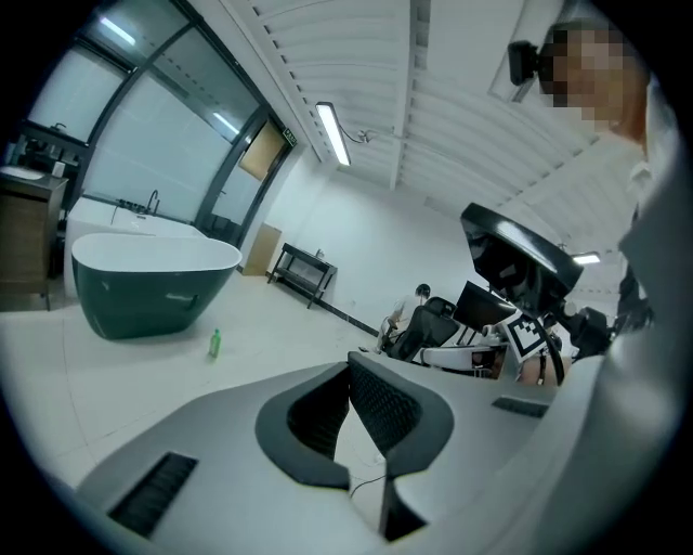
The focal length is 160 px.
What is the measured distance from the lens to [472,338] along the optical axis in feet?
7.325

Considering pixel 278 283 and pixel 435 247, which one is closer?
pixel 435 247

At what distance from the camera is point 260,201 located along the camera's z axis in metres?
2.433

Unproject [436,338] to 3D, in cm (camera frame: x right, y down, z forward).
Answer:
(84.7, 60.6, 133.9)

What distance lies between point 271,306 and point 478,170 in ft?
10.309

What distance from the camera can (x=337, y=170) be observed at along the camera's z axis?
2.966m

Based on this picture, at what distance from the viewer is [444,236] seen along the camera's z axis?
2.569 meters

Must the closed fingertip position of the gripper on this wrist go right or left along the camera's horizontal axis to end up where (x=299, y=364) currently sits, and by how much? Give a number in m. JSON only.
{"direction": "left", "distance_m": 0.412}

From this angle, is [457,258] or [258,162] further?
[457,258]

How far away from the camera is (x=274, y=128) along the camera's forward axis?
1880 millimetres

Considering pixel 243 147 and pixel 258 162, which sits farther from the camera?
pixel 258 162

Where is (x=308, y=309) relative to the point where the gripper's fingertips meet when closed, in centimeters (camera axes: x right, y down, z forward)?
(-61.8, 53.5, 248.3)

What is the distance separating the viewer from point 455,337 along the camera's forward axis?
7.852 feet

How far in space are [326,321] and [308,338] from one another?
74.0 centimetres

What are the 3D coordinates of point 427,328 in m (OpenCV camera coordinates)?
(0.732, 0.498, 1.332)

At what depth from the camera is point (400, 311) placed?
1763mm

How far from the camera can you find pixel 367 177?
9.338ft

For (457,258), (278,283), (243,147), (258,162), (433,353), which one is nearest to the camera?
(433,353)

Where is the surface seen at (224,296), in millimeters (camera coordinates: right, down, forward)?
(-1402, 268, 1637)

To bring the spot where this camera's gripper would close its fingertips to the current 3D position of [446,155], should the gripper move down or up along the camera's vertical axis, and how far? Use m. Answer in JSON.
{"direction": "up", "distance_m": 1.375}

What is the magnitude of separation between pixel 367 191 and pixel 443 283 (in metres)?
2.147

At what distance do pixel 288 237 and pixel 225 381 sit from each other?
2640mm

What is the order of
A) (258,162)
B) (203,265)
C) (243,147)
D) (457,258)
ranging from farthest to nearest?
1. (457,258)
2. (258,162)
3. (243,147)
4. (203,265)

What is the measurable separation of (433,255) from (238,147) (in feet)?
11.090

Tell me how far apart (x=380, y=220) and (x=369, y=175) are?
3.151 feet

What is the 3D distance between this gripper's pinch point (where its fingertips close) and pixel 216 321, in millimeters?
1638

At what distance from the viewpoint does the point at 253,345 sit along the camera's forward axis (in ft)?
4.026
